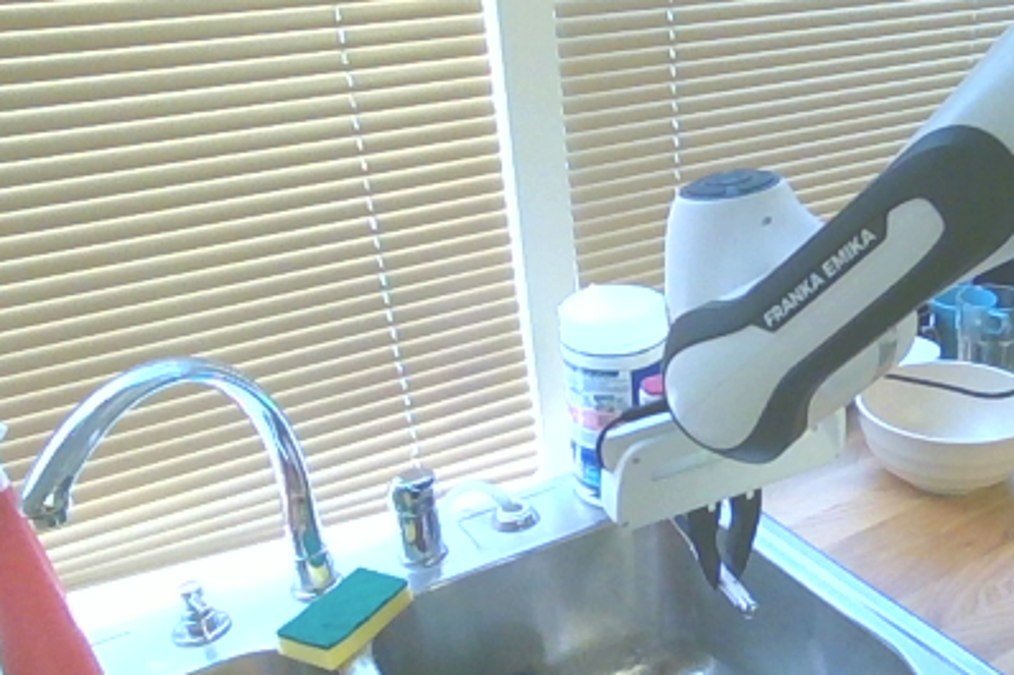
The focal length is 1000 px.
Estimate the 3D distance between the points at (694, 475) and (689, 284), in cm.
16.0
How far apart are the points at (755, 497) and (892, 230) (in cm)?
36.8
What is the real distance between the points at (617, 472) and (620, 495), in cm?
1.9
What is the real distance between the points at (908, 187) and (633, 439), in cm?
31.8
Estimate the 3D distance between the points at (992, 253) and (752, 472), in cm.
34.6
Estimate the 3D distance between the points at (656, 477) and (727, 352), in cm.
20.7
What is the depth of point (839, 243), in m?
0.496
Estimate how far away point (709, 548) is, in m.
0.810
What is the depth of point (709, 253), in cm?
65.2
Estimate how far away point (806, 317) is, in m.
0.520
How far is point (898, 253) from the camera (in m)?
0.479
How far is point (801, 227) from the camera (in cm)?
63.7
